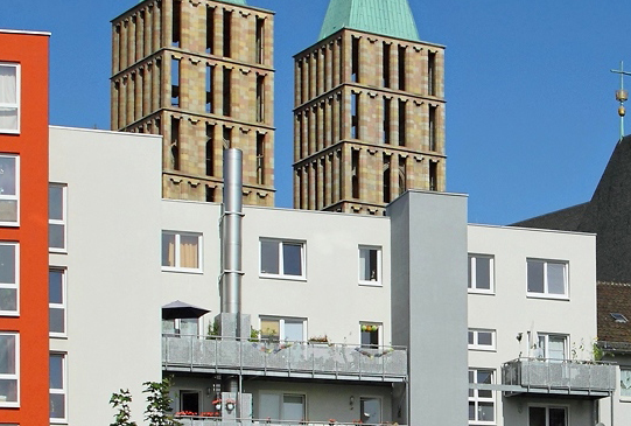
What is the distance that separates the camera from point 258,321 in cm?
5657

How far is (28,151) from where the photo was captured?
44.9m

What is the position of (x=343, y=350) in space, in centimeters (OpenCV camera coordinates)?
(84, 414, 5561)

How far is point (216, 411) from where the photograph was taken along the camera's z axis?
2077 inches

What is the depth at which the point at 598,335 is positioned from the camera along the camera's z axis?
60877 mm

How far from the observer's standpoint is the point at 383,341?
58057 mm

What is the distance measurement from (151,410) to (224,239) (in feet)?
111

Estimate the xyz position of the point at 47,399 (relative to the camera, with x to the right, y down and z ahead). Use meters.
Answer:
(-6.26, 4.37, 43.69)

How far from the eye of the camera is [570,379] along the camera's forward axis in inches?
2278

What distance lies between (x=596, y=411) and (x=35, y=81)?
77.4 ft

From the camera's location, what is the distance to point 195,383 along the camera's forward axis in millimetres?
55024

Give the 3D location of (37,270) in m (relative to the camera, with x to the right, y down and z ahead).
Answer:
(-6.62, 1.37, 44.74)

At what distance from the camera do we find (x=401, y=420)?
56.8 m

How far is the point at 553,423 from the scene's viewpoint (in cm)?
5885

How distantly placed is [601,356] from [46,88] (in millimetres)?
22379
